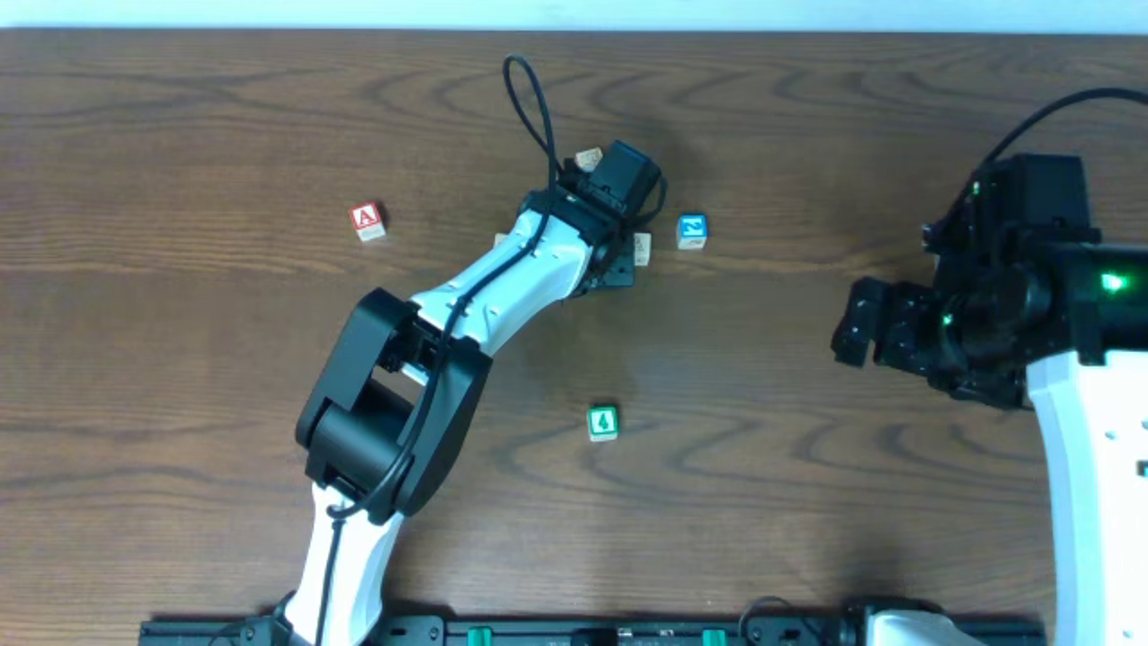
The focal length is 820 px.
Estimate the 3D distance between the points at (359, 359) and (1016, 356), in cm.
38.9
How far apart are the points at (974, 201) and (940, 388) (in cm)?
15.0
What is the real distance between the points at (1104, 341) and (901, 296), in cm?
19.2
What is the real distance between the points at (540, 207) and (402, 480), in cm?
25.6
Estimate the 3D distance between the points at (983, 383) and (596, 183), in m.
0.353
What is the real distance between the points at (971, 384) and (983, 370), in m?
0.047
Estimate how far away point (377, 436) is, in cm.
52.2
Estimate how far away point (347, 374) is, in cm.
51.7
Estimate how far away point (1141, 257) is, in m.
0.430
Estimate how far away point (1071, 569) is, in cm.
42.3
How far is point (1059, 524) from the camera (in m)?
0.437
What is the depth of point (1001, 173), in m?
0.518
